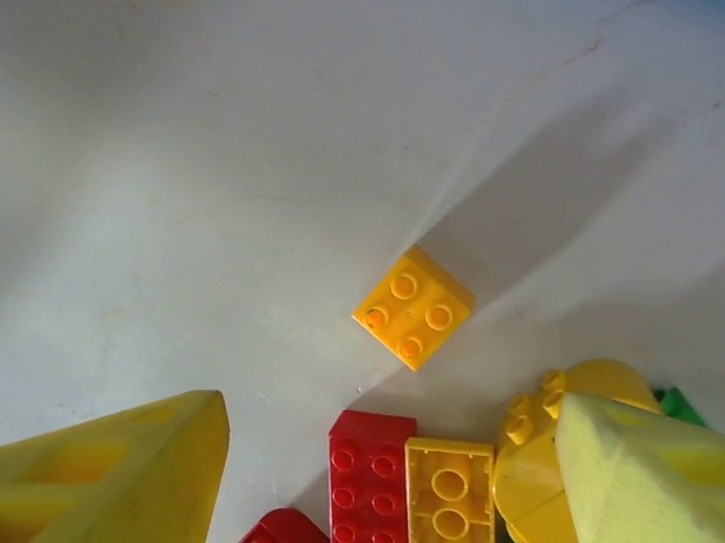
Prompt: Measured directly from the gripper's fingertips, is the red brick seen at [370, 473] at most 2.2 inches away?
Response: no

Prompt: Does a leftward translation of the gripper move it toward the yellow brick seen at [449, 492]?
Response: no

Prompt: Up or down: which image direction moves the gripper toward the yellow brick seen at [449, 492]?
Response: down

